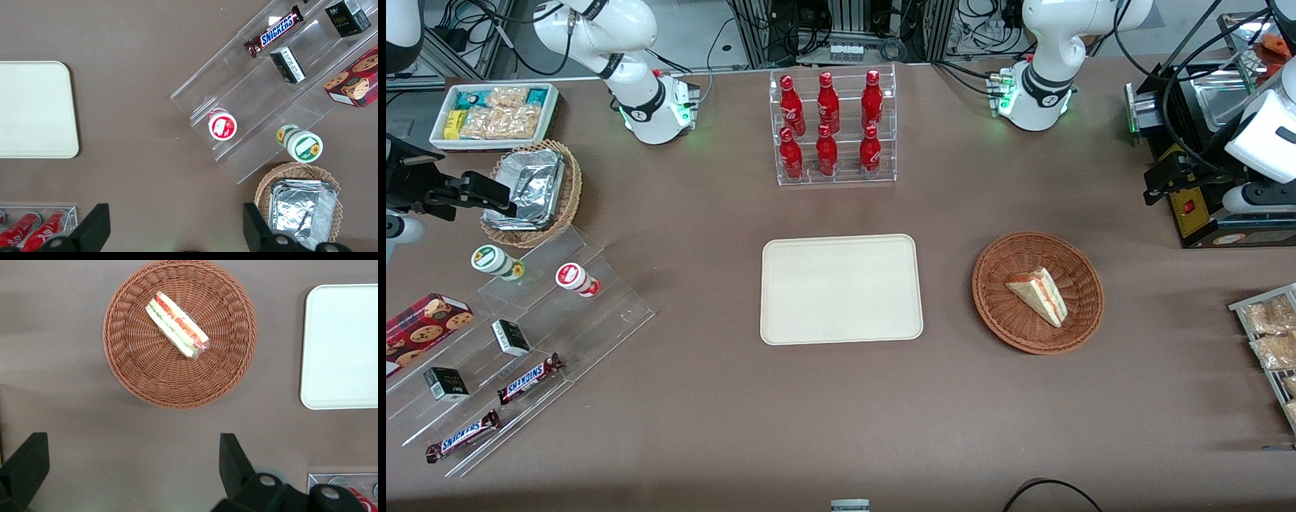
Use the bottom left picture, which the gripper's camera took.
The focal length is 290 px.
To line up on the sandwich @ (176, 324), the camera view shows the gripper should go up.
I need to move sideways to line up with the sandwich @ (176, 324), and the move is 5 centimetres right.
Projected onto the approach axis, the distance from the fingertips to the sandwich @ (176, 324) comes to 36 centimetres.
